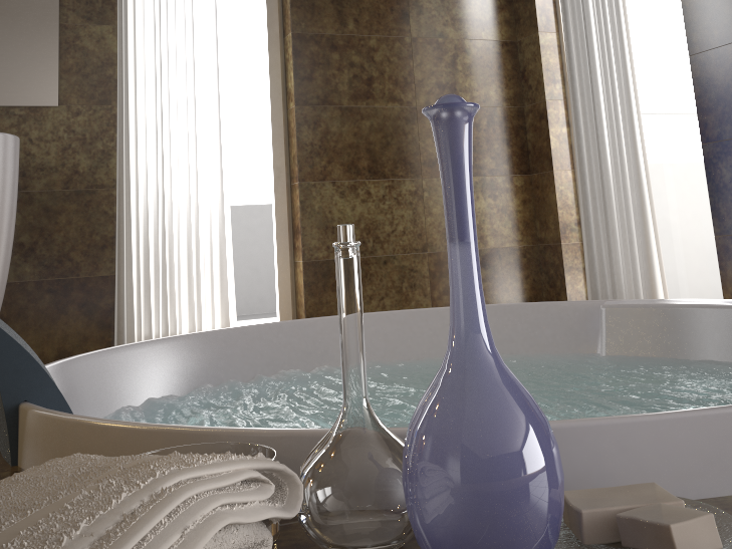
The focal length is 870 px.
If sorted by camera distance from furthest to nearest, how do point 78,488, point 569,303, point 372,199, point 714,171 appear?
1. point 372,199
2. point 714,171
3. point 569,303
4. point 78,488

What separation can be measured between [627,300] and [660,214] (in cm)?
195

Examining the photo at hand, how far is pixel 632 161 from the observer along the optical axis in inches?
146

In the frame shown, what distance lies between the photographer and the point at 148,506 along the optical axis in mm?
625

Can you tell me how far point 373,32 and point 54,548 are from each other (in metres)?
3.83

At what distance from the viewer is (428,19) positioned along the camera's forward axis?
4.28 meters

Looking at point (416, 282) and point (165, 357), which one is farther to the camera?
point (416, 282)

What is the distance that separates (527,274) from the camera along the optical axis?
4.49m

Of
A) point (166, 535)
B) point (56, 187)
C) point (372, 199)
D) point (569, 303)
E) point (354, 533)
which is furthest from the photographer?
point (372, 199)

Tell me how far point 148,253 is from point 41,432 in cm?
249

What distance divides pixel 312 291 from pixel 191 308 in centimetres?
56

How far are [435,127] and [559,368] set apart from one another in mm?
1574

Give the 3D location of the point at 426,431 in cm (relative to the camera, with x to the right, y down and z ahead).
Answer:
(5, 12, 76)

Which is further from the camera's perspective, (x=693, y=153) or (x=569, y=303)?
(x=693, y=153)

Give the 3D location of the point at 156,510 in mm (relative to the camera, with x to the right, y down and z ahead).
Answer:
(-137, 149, 618)

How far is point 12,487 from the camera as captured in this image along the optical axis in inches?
31.3

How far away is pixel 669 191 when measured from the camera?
4.30m

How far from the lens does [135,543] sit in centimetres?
58

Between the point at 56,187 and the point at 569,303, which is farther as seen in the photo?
the point at 56,187

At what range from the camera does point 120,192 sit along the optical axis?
366cm

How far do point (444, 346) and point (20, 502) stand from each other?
1952mm

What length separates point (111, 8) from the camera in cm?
367

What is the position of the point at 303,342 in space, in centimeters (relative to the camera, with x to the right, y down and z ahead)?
(-18, 18, 257)
